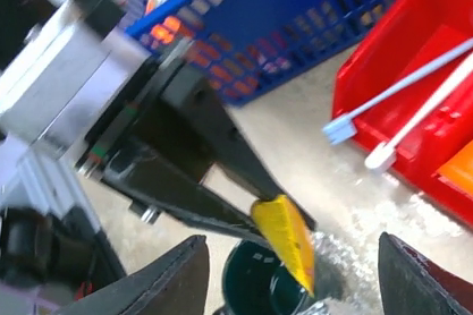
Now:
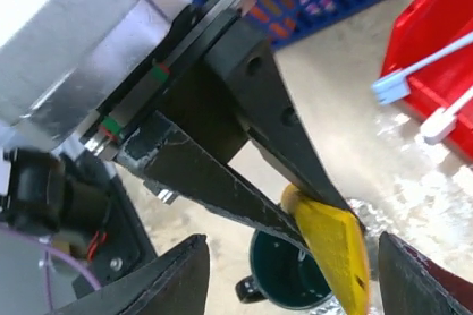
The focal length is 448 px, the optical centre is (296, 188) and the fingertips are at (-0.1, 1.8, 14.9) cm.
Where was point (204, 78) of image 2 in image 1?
[166, 113]
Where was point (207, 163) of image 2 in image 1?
[174, 174]
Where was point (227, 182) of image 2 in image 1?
[193, 190]
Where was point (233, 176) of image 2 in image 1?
[197, 185]
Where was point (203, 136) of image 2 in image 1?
[170, 155]
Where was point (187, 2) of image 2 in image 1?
[145, 57]
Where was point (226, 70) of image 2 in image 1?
[178, 102]
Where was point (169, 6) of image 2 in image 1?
[130, 59]
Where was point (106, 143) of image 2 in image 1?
[94, 168]
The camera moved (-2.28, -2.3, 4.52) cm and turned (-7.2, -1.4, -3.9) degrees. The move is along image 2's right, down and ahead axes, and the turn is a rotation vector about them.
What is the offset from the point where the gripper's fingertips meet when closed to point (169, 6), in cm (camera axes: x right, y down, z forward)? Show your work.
Match in image 1: (130, 59)
Lens distortion: small
Without the rotation = (130, 59) rotated by (7.2, 1.4, 3.9) degrees = (146, -14)
Shift in x = 146 - 169 = -23 px
Pixels from centre = 146 - 296 = -150 px
Depth = (focal length · move right - pixels from centre · move ahead) / shift = (448 · (-2.28) - (-150) · 4.52) / (-23) = (-1021.44 - (-678)) / (-23) = -343.44 / (-23) = 14.9 cm
Right of the camera = (x - centre x) · depth / focal length = (169 - 296) · 14.9 / 448 = -4.2 cm
Down from the camera = (y - centre y) · depth / focal length = (6 - 188) · 14.9 / 448 = -6.1 cm
From the fingertips = (right, down, depth) - fingertips = (-4.2, -6.1, 14.9) - (-0.1, 1.8, 14.9) = (-4.1, -7.9, 0.0) cm
Would closing now pinch that exact spot? no
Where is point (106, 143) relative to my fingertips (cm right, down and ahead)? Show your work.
Match in image 1: (94, 168)
Lens distortion: small
Without the rotation = (94, 168) rotated by (7.2, 1.4, 3.9) degrees = (108, 98)
Shift in y = 98 - 143 = -45 px
Pixels from centre = 98 - 188 = -90 px
Depth = (focal length · move down - pixels from centre · move ahead) / shift = (448 · (-2.3) - (-90) · 4.52) / (-45) = (-1030.4 - (-406.8)) / (-45) = -623.6 / (-45) = 13.9 cm
Right of the camera = (x - centre x) · depth / focal length = (106 - 296) · 13.9 / 448 = -5.9 cm
Down from the camera = (y - centre y) · depth / focal length = (143 - 188) · 13.9 / 448 = -1.4 cm
From the fingertips = (right, down, depth) - fingertips = (-5.9, -1.4, 13.9) - (-0.1, 1.8, 14.9) = (-5.8, -3.2, -1.0) cm
Would closing now pinch that exact spot? no
